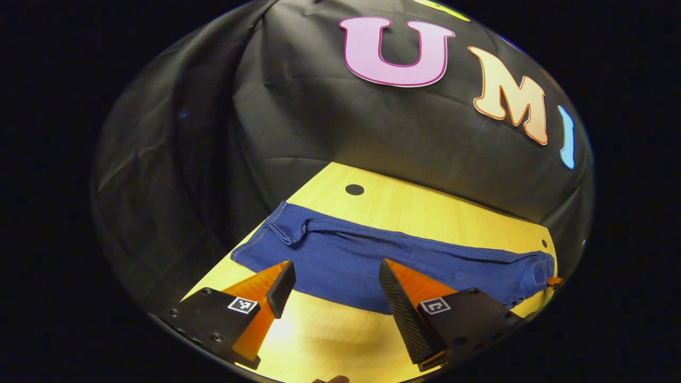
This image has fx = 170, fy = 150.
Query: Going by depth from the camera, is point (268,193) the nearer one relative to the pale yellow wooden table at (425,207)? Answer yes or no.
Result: no
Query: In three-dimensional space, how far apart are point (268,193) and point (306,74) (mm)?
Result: 577mm
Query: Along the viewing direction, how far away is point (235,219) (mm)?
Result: 649mm
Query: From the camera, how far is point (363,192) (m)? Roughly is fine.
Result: 0.50m
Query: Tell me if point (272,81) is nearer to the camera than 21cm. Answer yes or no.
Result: no
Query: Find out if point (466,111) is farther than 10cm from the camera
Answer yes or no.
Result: yes
